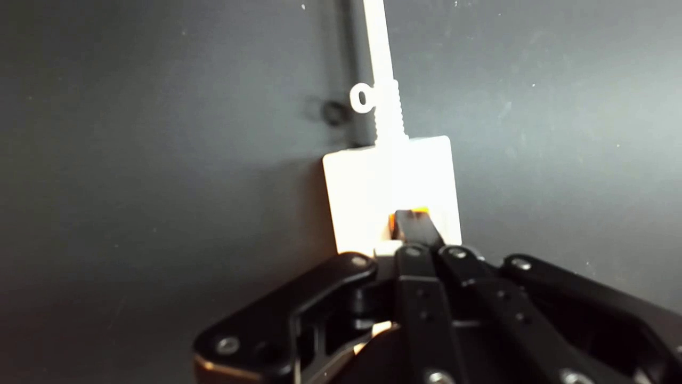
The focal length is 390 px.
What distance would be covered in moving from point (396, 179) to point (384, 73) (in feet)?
0.170

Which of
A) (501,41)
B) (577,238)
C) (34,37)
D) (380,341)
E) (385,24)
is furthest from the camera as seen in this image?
(577,238)

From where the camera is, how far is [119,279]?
15.7cm

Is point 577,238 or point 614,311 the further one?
point 577,238

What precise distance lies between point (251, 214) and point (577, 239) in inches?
9.91

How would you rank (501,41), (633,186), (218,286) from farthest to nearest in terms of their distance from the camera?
1. (633,186)
2. (501,41)
3. (218,286)

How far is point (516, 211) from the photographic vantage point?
26.4 cm

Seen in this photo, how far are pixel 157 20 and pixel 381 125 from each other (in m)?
0.105

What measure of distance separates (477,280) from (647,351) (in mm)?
40

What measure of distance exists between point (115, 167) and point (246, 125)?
0.181ft

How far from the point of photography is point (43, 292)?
14.6 cm

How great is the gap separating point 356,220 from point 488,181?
0.110 m

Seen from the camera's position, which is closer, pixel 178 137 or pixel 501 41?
pixel 178 137

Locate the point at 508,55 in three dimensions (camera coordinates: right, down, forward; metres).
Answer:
(0.106, -0.090, 0.253)

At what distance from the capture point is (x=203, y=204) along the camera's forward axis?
170mm

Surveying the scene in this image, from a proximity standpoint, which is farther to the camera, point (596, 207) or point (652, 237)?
point (652, 237)

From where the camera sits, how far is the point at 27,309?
0.472 feet

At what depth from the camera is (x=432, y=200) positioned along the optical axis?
0.178 metres

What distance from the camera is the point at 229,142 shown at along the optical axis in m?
0.174

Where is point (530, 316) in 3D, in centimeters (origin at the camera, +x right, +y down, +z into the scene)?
(4.3, 2.8, 9.0)

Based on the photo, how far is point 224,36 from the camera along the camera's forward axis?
17.1 centimetres

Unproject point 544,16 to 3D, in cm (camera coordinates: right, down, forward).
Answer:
(13.7, -12.1, 26.7)

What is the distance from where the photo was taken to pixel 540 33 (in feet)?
0.872
